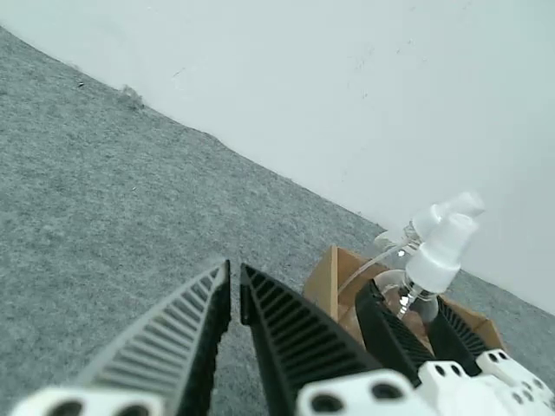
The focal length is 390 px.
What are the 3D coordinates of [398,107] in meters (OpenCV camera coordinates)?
(0.129, -0.100, 0.394)

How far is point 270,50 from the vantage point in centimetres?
39.2

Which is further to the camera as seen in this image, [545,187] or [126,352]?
[545,187]

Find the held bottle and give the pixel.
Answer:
(438,247)

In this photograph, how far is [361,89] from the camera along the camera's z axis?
1.297 ft

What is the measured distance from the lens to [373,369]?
82 mm

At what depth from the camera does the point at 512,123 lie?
0.372 m

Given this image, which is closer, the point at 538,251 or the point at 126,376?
the point at 126,376

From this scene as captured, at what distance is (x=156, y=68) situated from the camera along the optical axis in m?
0.418

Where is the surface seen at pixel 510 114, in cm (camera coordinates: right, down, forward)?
(22.6, -8.7, 36.9)

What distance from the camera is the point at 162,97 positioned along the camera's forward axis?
436mm

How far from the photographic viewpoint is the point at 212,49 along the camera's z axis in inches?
15.85

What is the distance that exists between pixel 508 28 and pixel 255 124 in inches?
9.87

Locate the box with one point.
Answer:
(325, 277)

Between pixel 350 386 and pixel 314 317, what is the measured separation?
2.9cm

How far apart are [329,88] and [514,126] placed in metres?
0.179

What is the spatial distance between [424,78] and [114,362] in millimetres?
374

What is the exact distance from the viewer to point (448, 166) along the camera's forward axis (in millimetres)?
411
